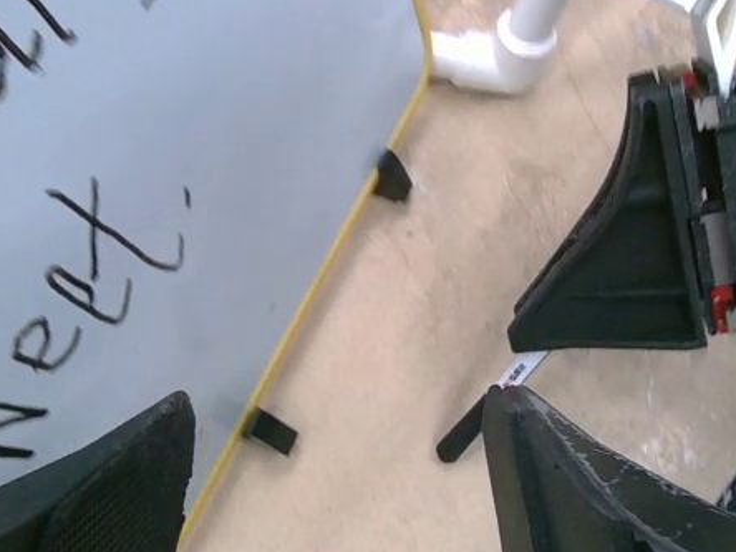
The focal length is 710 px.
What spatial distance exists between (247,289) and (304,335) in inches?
2.84

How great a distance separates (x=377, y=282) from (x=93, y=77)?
206 mm

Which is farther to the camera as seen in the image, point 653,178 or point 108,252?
point 653,178

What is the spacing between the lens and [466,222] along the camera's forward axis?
0.402 meters

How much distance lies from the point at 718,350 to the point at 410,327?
0.572ft

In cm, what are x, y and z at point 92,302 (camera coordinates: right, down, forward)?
(-8.9, 0.9, 23.1)

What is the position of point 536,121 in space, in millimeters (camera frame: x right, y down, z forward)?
(102, -93, 428)

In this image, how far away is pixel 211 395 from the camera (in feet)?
1.001

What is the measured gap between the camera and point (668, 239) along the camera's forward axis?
0.264 meters

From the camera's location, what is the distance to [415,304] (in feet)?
1.257

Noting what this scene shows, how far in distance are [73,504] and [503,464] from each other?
0.276ft

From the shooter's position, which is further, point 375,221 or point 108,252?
point 375,221

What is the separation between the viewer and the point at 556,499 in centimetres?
10.2

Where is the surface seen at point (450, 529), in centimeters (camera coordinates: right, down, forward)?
(4.0, 12.4, 34.6)

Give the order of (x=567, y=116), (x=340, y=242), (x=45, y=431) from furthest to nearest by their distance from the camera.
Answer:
(x=567, y=116), (x=340, y=242), (x=45, y=431)

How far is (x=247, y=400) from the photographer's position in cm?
33.2

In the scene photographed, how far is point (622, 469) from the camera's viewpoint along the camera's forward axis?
9.9 centimetres

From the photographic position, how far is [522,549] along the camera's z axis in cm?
12.4

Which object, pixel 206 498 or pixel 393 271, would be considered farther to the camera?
pixel 393 271

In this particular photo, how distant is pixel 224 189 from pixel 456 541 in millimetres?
202

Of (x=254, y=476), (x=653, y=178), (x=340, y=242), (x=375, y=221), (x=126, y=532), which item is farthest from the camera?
(x=375, y=221)

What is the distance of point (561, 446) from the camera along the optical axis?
0.349ft

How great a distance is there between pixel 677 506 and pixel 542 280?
227 mm
